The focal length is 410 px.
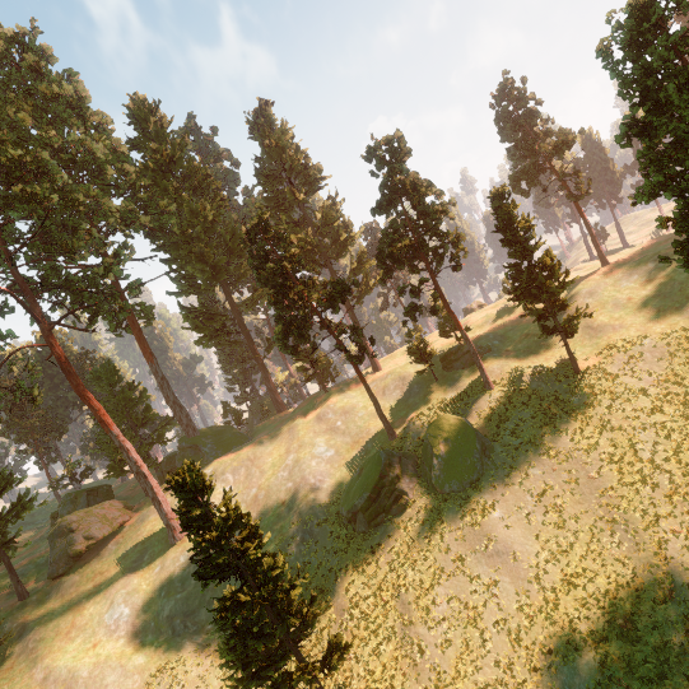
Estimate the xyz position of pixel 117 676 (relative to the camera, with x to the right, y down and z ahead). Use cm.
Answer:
(-1601, 2355, 3028)

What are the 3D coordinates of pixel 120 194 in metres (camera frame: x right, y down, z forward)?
(-28.83, -19.45, 53.55)

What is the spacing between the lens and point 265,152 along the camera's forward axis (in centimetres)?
5544

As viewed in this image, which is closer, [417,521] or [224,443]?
[417,521]

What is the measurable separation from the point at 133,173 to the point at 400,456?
4899cm

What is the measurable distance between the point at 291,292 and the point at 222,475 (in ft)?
80.2

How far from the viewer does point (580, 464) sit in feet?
86.7

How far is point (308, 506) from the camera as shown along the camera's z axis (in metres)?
37.3

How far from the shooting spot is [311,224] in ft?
187

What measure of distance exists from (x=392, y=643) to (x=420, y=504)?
8.96m

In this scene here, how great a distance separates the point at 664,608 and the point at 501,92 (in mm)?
48476

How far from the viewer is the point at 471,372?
39.8 metres

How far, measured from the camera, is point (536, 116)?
146 feet

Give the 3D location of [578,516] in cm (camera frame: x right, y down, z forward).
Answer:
(1431, 1047, 2446)

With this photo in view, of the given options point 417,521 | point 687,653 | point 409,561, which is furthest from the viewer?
point 417,521

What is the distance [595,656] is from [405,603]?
10.5 m

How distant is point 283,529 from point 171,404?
26916mm

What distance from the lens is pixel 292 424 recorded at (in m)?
49.7

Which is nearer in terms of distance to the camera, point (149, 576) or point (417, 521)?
point (417, 521)

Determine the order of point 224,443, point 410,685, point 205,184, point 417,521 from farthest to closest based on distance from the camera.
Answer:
point 205,184, point 224,443, point 417,521, point 410,685

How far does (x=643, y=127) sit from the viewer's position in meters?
18.4

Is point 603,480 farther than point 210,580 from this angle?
Yes

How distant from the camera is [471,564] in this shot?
2524cm
